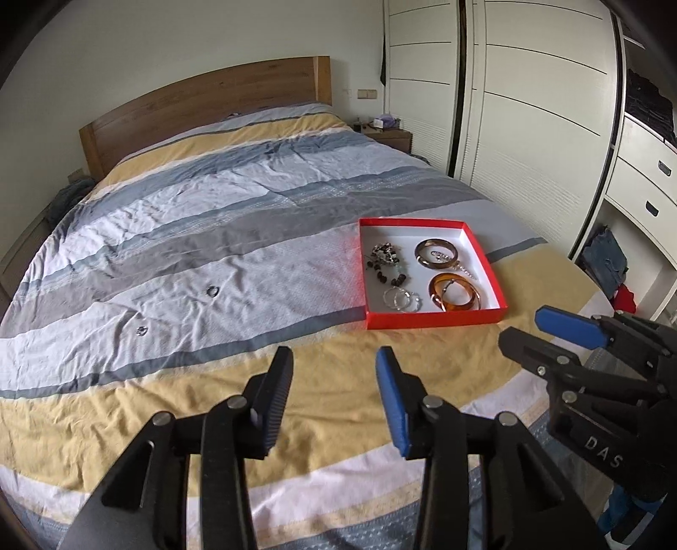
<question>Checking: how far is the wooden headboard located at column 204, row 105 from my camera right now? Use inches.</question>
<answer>Approx. 49.0 inches</answer>
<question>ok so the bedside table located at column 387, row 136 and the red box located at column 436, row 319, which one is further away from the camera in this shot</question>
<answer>The bedside table</answer>
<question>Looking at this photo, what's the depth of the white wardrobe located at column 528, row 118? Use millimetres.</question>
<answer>Approx. 763 millimetres</answer>
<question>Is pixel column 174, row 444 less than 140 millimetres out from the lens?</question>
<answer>Yes</answer>
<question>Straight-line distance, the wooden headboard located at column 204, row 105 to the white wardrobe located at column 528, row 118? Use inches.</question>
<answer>Approx. 73.5 inches</answer>
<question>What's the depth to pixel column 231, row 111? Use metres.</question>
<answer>Approx. 1.348 metres</answer>
